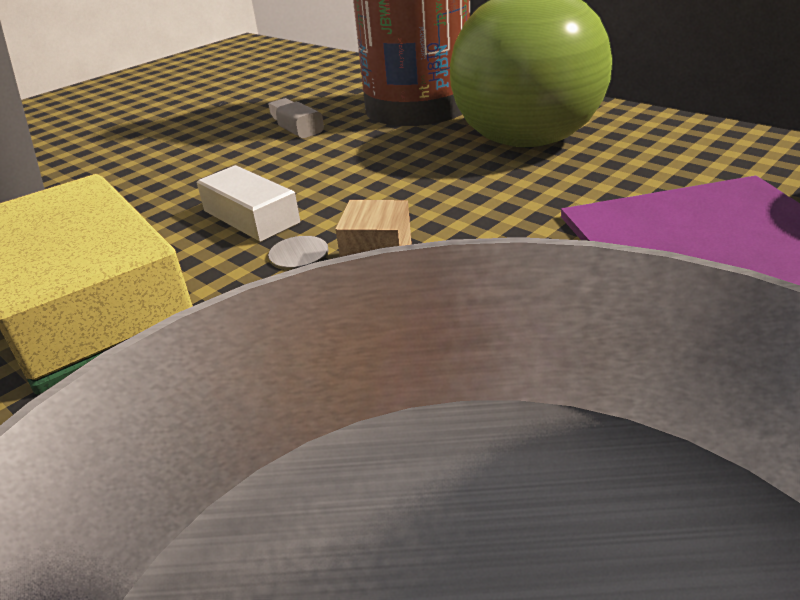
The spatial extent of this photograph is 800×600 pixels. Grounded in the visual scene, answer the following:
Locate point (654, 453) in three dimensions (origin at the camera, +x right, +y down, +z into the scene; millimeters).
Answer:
(69, 42, 182)

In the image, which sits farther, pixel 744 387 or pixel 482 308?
pixel 482 308

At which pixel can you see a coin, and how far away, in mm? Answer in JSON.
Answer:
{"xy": [298, 252], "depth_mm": 290}

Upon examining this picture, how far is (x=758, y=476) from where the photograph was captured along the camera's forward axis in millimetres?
174

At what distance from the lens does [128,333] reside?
0.237 m

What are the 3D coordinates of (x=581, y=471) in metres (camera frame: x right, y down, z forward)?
(0.048, 0.046, 0.179)

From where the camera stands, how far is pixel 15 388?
0.233 m

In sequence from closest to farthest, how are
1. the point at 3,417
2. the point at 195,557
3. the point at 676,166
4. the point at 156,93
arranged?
1. the point at 195,557
2. the point at 3,417
3. the point at 676,166
4. the point at 156,93

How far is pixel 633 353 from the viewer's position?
192mm

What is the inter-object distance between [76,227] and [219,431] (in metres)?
0.118

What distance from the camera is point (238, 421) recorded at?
0.187m

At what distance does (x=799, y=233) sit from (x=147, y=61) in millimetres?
521

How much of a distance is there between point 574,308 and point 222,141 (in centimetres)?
28.5

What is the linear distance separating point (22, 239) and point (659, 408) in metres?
0.227

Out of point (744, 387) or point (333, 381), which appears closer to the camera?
point (744, 387)

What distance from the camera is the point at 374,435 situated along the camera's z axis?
0.196m

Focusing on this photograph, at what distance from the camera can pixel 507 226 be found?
298mm

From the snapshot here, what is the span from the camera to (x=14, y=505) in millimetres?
147

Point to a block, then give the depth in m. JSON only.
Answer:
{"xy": [249, 202], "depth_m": 0.298}
